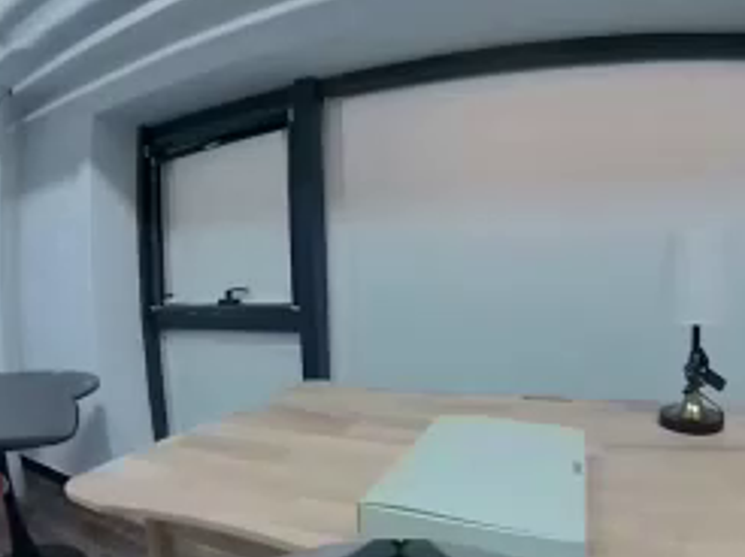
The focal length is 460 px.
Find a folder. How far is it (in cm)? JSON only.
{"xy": [489, 479], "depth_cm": 53.0}
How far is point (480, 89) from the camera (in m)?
1.395
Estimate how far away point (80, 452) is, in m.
1.842
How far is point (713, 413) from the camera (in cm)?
76.9
